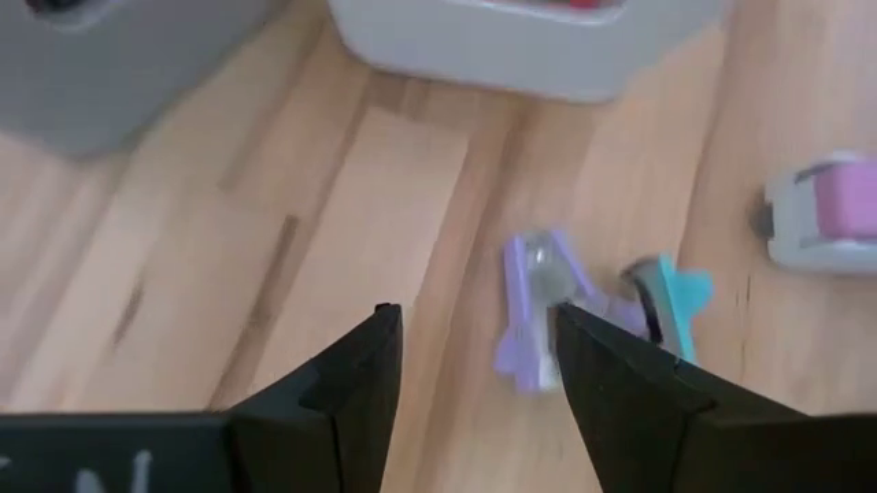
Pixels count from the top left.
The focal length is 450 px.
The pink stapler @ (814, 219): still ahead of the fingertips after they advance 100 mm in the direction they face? No.
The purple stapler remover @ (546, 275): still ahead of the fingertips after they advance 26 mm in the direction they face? Yes.
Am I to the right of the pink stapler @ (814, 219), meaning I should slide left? No.
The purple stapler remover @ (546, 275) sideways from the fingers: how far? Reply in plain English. The lateral shift required before the jaws line up with the purple stapler remover @ (546, 275) is 1.0 in to the right.
